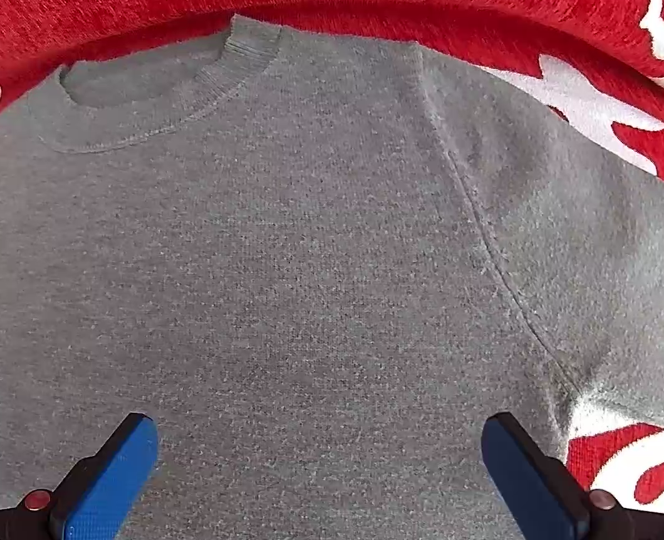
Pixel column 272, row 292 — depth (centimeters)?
About 18.3 centimeters from the camera.
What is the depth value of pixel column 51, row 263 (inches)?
Maybe 7.3 inches.
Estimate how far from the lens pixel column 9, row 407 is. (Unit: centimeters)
16.0 centimeters, roughly.
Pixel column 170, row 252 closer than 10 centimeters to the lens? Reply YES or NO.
NO
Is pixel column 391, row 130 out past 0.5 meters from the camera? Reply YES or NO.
NO
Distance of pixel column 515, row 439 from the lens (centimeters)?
It's 8.5 centimeters away.
